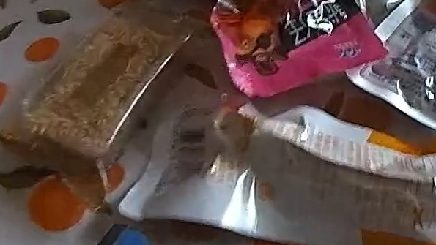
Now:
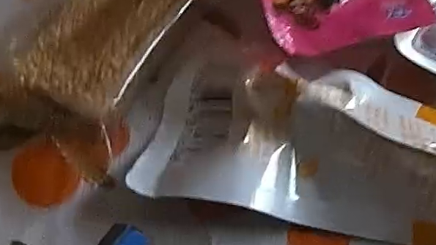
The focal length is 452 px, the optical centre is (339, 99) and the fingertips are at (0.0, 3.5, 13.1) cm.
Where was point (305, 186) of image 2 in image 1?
[264, 205]
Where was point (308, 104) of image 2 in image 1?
[262, 138]
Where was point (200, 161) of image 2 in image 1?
[179, 189]
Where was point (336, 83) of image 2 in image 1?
[291, 118]
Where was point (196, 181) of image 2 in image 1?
[176, 205]
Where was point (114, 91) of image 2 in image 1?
[108, 135]
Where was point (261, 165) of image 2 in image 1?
[227, 190]
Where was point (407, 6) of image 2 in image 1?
[359, 45]
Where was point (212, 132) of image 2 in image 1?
[190, 166]
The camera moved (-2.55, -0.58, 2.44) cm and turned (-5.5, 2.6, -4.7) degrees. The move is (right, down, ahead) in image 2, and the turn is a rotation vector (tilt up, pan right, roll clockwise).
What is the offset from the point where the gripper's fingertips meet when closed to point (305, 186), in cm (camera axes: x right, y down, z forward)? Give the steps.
Match in image 1: (264, 205)
Lens distortion: small
Without the rotation = (264, 205) rotated by (5.5, -2.6, 4.7) degrees = (238, 154)
Shift in x = 238 - 305 = -67 px
Pixels from centre = 238 - 339 = -101 px
Depth = (focal length * move right - pixels from centre * move ahead) / shift = (452 * (-2.55) - (-101) * 2.44) / (-67) = (-1152.6 - (-246.44)) / (-67) = -906.16 / (-67) = 13.5 cm
Right of the camera = (x - centre x) * depth / focal length = (305 - 339) * 13.5 / 452 = -1.0 cm
Down from the camera = (y - centre y) * depth / focal length = (186 - 99) * 13.5 / 452 = 2.6 cm
From the fingertips = (right, down, depth) - fingertips = (-1.0, 2.6, 13.5) - (0.0, 3.5, 13.1) = (-1.0, -0.9, 0.4) cm
Would closing now pinch that exact spot? maybe
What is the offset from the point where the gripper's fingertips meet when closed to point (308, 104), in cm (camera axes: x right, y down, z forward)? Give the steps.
Match in image 1: (262, 138)
Lens distortion: small
Without the rotation = (262, 138) rotated by (5.5, -2.6, 4.7) degrees = (240, 87)
Shift in x = 240 - 308 = -68 px
Pixels from centre = 240 - 339 = -99 px
Depth = (focal length * move right - pixels from centre * move ahead) / shift = (452 * (-2.55) - (-99) * 2.44) / (-68) = (-1152.6 - (-241.56)) / (-68) = -911.04 / (-68) = 13.4 cm
Right of the camera = (x - centre x) * depth / focal length = (308 - 339) * 13.4 / 452 = -0.9 cm
Down from the camera = (y - centre y) * depth / focal length = (104 - 99) * 13.4 / 452 = 0.1 cm
From the fingertips = (right, down, depth) - fingertips = (-0.9, 0.1, 13.4) - (0.0, 3.5, 13.1) = (-0.9, -3.4, 0.3) cm
Would closing now pinch that exact spot? no
